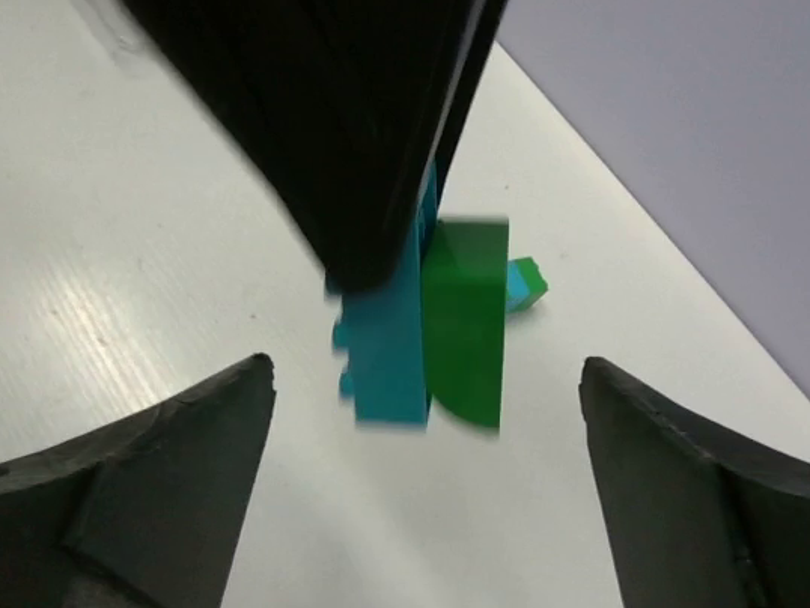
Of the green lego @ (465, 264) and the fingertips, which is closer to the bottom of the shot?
the fingertips
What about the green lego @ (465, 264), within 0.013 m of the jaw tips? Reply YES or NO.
NO
